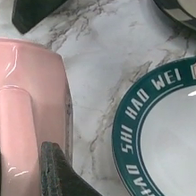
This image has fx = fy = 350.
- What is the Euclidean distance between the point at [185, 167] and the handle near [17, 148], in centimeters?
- 22.6 centimeters
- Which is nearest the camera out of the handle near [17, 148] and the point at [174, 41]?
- The handle near [17, 148]
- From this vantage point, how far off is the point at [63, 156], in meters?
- 0.129 meters
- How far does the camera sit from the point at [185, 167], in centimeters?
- 32.2 centimeters
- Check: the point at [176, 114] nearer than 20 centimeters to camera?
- No
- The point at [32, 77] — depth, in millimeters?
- 168 millimeters
